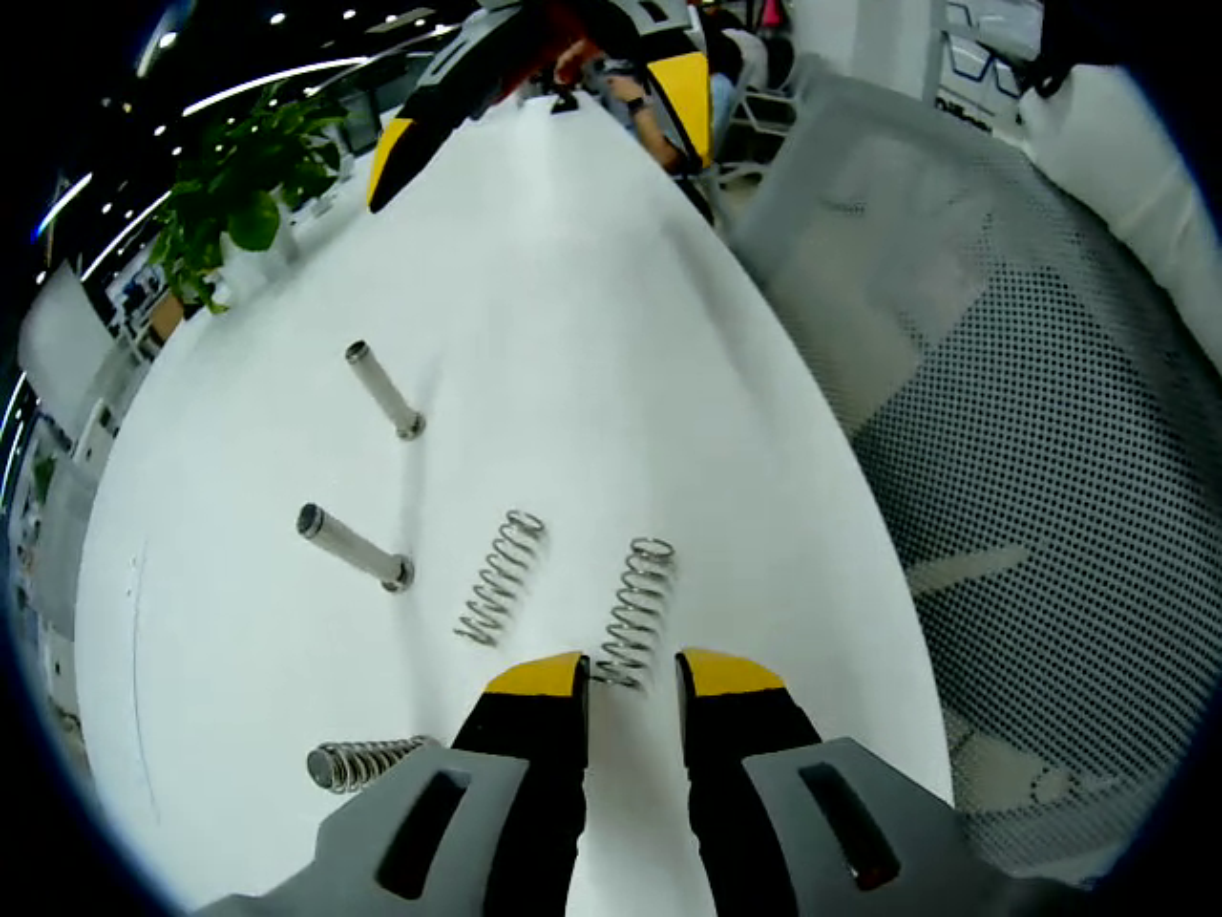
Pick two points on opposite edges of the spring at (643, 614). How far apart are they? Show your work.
Real size ≈ 1.6 cm
Endpoints: (616, 606), (660, 619)
Size in the image = √((660 − 616)² + (619 − 606)²) = 46 px
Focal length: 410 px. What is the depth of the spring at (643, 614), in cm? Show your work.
Depth = focal length × real size / size in the image = 410 × 1.6 / 46 = 14.3 cm
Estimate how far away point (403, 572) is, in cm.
14.8
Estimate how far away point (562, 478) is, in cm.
17.0
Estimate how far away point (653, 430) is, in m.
0.18
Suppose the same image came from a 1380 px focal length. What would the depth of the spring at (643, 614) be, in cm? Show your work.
Depth = focal length × real size / size in the image = 1380 × 1.6 / 46 = 48.0 cm
